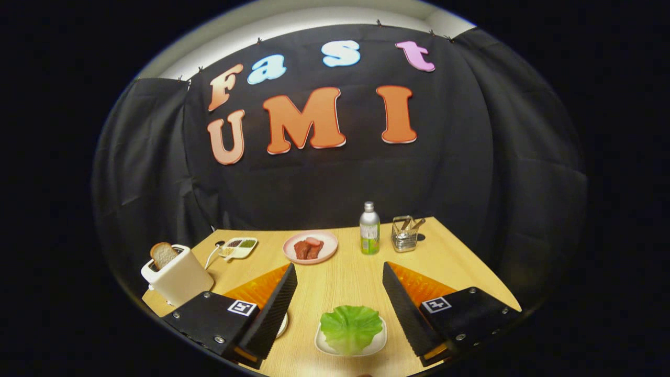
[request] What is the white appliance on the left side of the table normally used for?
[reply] It is used for toasting slices of bread.
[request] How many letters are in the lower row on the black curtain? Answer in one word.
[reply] Three
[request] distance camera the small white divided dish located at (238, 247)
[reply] 59.8 centimeters
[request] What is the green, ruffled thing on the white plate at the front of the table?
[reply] Lettuce leaves
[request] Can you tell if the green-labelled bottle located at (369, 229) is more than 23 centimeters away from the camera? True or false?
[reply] True
